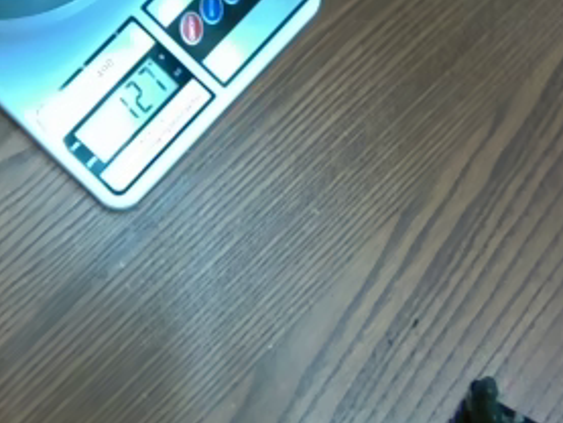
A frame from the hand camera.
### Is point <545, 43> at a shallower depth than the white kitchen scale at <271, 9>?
no

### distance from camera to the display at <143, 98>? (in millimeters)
~305 mm

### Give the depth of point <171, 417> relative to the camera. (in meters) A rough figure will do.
~0.31 m

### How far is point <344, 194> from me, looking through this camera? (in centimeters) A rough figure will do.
~34 cm

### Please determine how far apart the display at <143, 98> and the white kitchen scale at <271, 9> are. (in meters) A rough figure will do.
~0.08 m

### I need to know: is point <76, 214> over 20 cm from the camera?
yes

